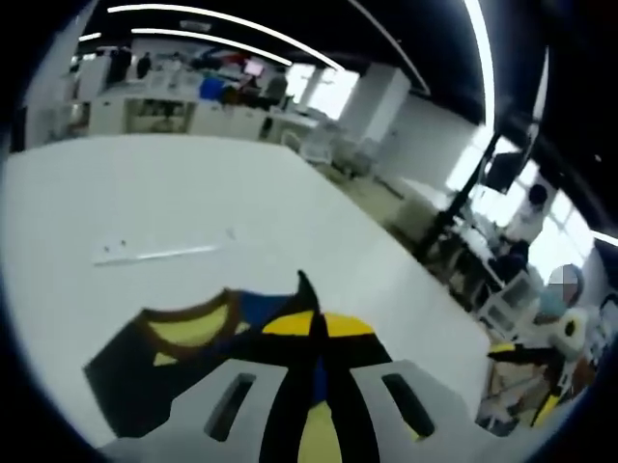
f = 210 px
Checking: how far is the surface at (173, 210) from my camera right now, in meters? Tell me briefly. The surface at (173, 210) lies at roughly 0.320 m from the camera.
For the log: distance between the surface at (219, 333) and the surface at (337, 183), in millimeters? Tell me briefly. distance from the surface at (219, 333) to the surface at (337, 183) is roughly 3248 mm
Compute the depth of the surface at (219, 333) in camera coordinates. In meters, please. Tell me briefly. In camera coordinates, the surface at (219, 333) has a depth of 0.197 m.
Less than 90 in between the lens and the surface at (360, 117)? no
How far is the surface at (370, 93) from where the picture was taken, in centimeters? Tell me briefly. The camera sees the surface at (370, 93) at a depth of 340.2 cm.
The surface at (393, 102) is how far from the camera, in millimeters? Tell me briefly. The surface at (393, 102) has a depth from the camera of 3456 mm.
